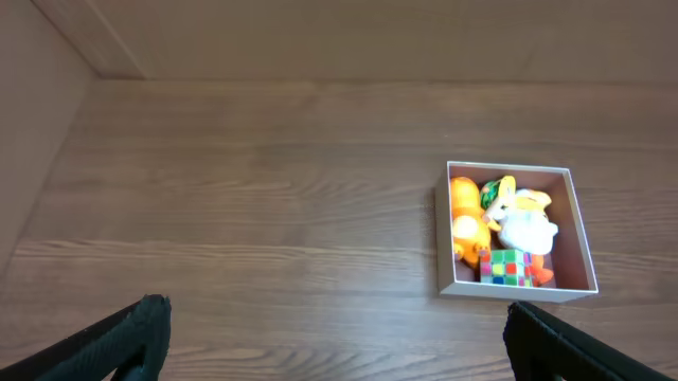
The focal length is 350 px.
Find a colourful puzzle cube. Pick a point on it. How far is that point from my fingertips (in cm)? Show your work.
Where the fingertips would meet: at (337, 313), depth: about 9.5 cm
Colourful puzzle cube: at (504, 265), depth: about 49.6 cm
Ahead = object depth - fingertip depth = 49.6 - 9.5 = 40.1 cm
Right of the fingertips: about 23.8 cm
Down from the fingertips: about 7.3 cm
Total distance = sqrt(ahead^2 + right^2 + down^2) = sqrt(40.1^2 + 23.8^2 + 7.3^2) = 47.2 cm
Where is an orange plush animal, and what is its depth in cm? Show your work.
Location: (471, 238)
Opposite edges: (467, 178), (473, 268)
Apparent size = sqrt((473 - 467)^2 + (268 - 178)^2) = 90 px
Physical size: about 14.4 cm
Distance from the camera = focal length * physical size / apparent size = 350 * 14.4 / 90 = 56.0 cm
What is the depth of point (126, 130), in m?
0.698
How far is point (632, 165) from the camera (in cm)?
64.2
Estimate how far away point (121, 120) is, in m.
0.709
